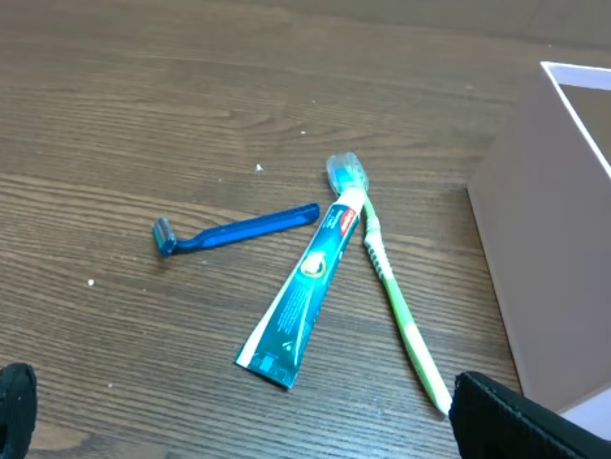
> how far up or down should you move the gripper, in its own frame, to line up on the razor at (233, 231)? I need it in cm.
The up/down offset of the razor at (233, 231) from the tool axis, in the gripper's own frame, is 4.9 cm down.
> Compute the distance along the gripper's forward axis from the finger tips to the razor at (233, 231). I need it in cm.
About 18.5 cm, forward only.
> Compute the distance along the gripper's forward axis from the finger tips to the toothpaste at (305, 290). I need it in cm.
About 13.5 cm, forward only.
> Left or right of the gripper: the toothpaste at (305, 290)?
Going by the photo, right.
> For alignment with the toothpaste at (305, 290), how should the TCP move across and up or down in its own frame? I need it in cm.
The gripper should go 3.3 cm to the right and 6.3 cm down.
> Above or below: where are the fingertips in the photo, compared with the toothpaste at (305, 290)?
In the photo, the fingertips are below the toothpaste at (305, 290).
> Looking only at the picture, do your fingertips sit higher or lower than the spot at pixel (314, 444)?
In the picture, the fingertips appear higher than the spot at pixel (314, 444).
